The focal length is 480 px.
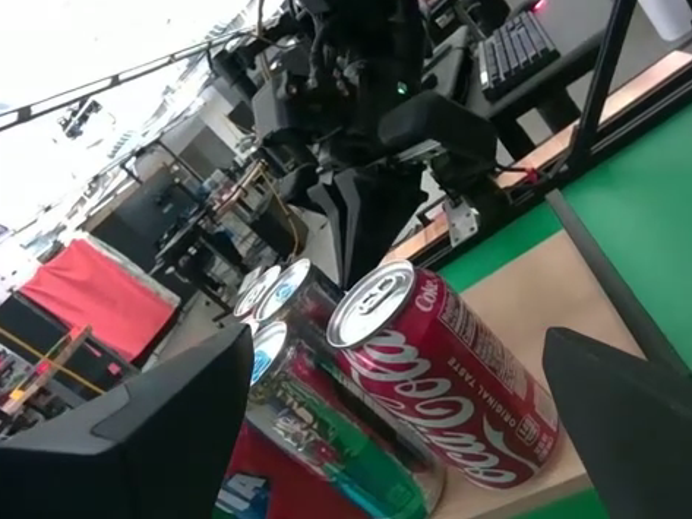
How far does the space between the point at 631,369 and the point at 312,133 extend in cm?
25.7

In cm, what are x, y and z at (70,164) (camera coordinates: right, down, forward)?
(-274.0, -94.8, 476.0)

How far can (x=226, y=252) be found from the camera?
4817 mm

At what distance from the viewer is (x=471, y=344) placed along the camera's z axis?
0.21m

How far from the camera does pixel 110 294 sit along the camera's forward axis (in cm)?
494.0

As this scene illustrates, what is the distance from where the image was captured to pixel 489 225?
2.436 feet

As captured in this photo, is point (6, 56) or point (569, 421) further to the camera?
point (6, 56)

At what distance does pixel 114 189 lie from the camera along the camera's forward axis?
4.94m

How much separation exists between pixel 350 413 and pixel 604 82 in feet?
1.97

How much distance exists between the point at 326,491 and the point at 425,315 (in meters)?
0.13

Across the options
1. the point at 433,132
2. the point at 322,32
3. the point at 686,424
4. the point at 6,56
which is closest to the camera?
the point at 686,424

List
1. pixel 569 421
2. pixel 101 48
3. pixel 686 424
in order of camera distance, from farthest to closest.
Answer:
pixel 101 48, pixel 569 421, pixel 686 424

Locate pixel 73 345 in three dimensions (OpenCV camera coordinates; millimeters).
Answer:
(-2254, 717, 3947)

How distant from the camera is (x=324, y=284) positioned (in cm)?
29.5

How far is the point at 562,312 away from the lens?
306 millimetres

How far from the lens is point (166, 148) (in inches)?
198.71

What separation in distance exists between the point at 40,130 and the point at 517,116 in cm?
499.4

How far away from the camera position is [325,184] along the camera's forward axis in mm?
332

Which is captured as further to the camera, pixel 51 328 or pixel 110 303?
pixel 110 303

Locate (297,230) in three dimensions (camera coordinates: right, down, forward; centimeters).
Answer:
(-48.8, -29.7, 485.4)

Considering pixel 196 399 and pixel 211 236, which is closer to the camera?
pixel 196 399

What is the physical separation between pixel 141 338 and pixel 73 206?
1.50 m

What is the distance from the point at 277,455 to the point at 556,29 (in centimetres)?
109.8
